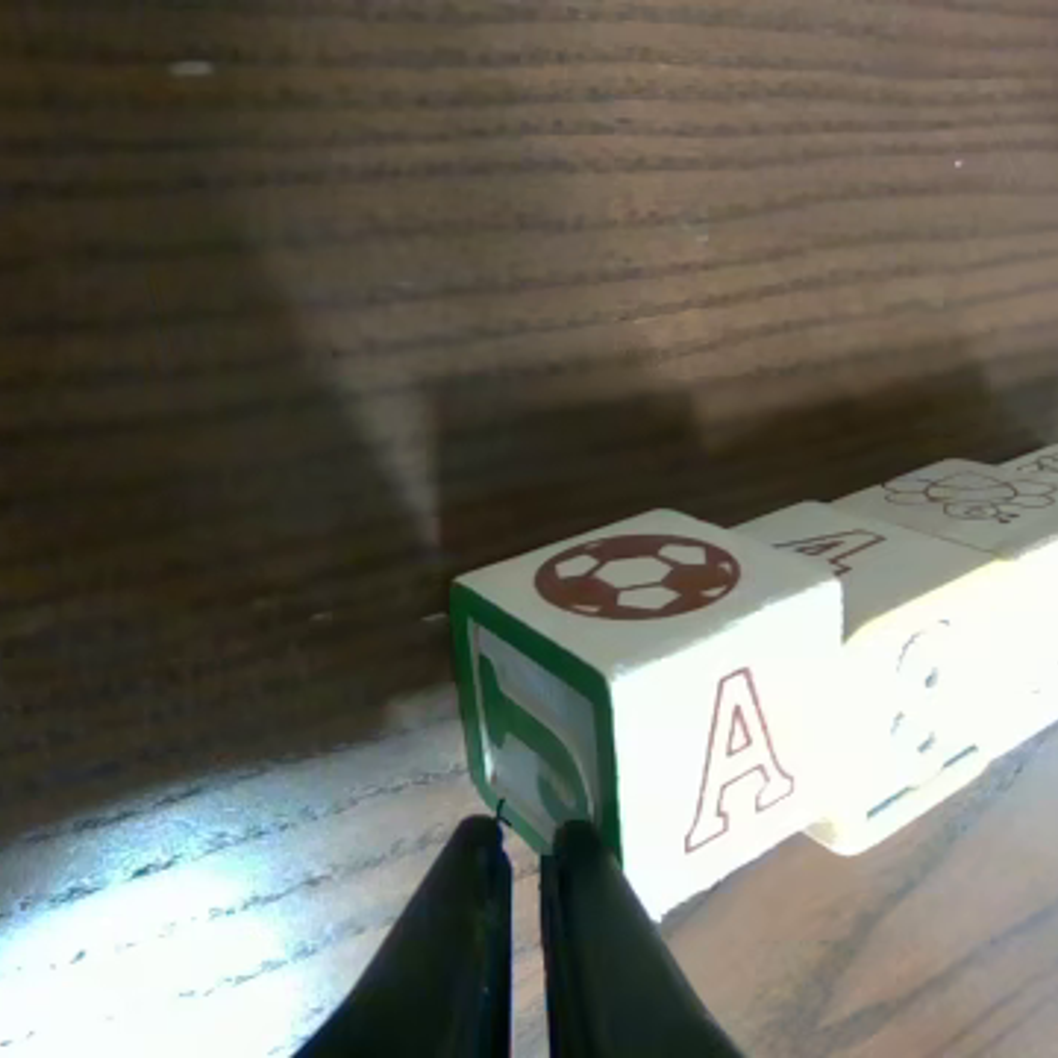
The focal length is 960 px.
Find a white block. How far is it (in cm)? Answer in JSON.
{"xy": [648, 636], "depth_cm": 8.6}
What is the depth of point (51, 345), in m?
0.08
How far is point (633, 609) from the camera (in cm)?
9.1
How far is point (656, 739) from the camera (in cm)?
8.4
